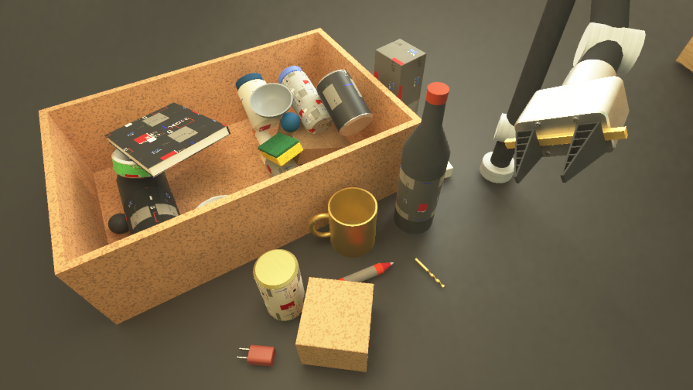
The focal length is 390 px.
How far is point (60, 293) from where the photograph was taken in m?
0.672

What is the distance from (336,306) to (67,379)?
42.4 cm

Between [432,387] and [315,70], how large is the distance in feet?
2.458

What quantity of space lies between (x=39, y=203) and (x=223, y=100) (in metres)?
0.435

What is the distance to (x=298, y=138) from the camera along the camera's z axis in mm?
786

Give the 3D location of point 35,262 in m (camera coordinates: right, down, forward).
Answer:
(-0.575, 0.125, 0.713)

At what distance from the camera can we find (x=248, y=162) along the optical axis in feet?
2.845

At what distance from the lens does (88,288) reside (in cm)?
55.0

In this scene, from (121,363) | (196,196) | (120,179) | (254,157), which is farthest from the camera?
(254,157)

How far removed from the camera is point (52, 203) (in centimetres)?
58.3

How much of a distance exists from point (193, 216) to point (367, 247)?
302 millimetres

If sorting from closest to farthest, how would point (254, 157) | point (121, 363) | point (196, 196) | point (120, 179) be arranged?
point (121, 363), point (120, 179), point (196, 196), point (254, 157)

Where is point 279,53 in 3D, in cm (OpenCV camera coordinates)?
(-15.4, -32.7, 88.9)

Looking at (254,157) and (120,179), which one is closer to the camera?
(120,179)

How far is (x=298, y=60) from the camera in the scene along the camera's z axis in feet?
3.048

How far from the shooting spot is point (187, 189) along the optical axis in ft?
2.685

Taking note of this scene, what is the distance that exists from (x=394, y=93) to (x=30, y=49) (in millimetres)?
1187

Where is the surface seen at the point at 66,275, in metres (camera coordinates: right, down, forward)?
(-0.373, 0.108, 0.515)

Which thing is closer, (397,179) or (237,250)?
(237,250)

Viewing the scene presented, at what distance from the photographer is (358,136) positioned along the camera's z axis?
91.6 centimetres

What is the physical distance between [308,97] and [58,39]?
101.4 cm

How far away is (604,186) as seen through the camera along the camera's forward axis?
2.653ft

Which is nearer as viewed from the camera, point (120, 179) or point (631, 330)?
point (631, 330)
